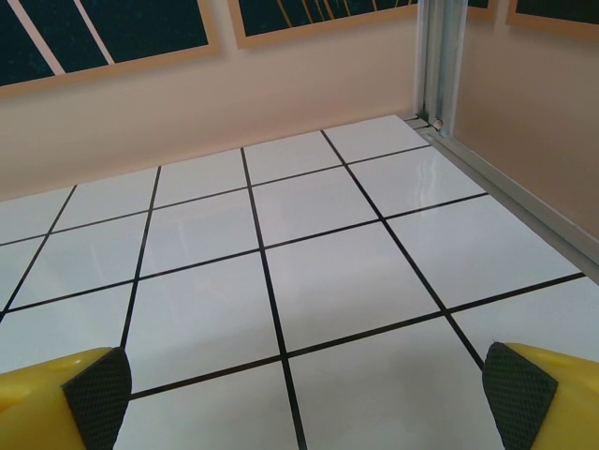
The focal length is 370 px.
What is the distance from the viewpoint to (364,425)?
17.9 centimetres

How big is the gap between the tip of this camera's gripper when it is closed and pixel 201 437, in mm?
126

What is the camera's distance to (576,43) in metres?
0.291

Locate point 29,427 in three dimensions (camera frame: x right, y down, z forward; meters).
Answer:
(-0.045, 0.033, 0.062)

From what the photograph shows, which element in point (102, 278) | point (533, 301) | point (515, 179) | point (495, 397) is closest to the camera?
point (495, 397)

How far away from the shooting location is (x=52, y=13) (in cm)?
36.6

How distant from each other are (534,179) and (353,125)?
209 mm

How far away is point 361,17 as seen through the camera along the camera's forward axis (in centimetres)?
42.7

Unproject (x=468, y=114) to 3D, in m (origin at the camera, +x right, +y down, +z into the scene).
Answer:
(0.202, -0.136, 0.439)

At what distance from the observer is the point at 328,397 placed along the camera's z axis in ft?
0.629

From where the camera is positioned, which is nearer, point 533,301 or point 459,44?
point 533,301

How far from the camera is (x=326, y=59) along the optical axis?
0.443 m

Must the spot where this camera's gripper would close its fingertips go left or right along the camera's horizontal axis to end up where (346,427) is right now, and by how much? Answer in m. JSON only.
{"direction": "right", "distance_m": 0.021}

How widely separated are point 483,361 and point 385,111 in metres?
0.374

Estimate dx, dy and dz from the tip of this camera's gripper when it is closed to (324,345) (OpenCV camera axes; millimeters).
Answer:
(13, 34, 124)

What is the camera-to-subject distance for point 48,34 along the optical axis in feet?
1.226

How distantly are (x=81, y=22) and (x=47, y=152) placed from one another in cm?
15.4

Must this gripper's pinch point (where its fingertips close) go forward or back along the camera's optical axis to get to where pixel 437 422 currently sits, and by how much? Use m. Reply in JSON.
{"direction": "forward", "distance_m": 0.082}

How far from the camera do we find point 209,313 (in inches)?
9.78

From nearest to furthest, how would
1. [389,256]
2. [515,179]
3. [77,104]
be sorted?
1. [389,256]
2. [515,179]
3. [77,104]

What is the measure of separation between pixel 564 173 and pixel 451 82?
19.4cm

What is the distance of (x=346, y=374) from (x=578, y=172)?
0.258 metres

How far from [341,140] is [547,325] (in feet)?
0.948

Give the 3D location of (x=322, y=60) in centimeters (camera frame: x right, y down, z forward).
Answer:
(2.8, -20.2, 44.2)

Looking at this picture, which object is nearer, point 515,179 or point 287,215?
point 287,215

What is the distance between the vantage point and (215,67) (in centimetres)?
42.2

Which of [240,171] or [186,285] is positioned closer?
[186,285]
